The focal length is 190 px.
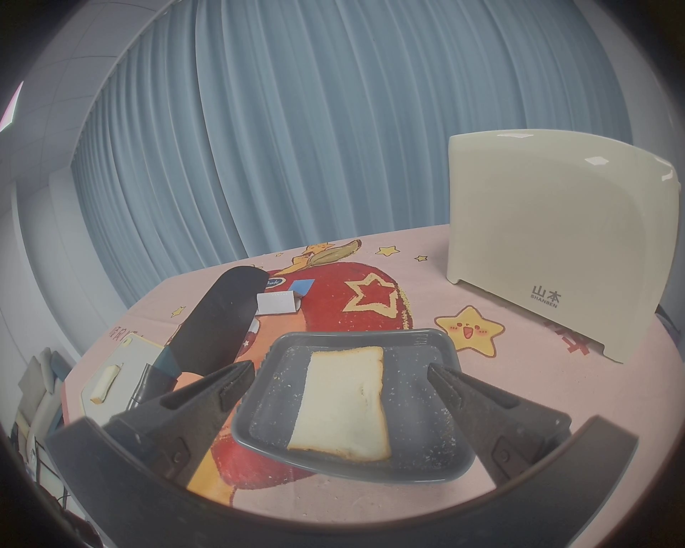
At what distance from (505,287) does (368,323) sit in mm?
140

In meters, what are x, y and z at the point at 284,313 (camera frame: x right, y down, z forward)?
(-0.073, 0.049, 0.230)

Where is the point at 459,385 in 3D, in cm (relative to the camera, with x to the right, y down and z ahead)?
(5.4, 5.1, 6.9)

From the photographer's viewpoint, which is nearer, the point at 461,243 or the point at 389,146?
the point at 461,243

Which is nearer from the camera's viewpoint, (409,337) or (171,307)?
(409,337)

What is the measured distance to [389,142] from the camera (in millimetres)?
698

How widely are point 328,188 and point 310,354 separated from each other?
0.833m

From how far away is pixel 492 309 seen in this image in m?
0.152

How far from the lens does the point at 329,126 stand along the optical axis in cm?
68.4

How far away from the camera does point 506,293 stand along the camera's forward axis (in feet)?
0.469

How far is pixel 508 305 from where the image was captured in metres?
0.148

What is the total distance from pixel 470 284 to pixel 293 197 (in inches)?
35.28

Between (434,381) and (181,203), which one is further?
(181,203)

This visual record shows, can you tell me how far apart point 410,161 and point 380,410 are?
92.1 centimetres

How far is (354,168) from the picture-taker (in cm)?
77.4

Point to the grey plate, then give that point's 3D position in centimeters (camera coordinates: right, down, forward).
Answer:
(417, 406), at (4.7, 8.2, 9.5)

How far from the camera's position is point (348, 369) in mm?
127

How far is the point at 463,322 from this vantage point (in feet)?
0.497
